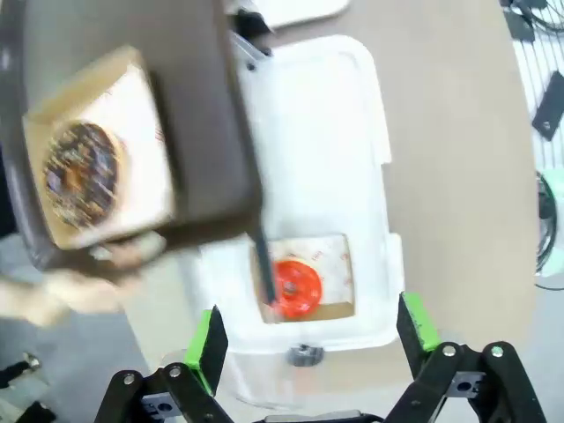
[request] delta depth point (74, 348) vs the red donut located at (295, 285)?
[reply] 59.6 inches
[request] delta depth point (542, 116) vs point (165, 375)?
[reply] 14.6 inches
[request] which is deeper point (229, 318) or point (320, 183)
[reply] point (229, 318)
[request] what is distance of point (367, 347) to the camera
[reply] 19.2 inches
[request] If I drew a straight line from point (229, 318) to the red donut located at (295, 285), how long would it be?
[reply] 5.6 inches
[request] What's the 3D distance point (515, 300) to point (542, 116)?
[reply] 14.3 inches
[request] How far is point (515, 300) from where the picture was taken?
[reply] 16.8 inches
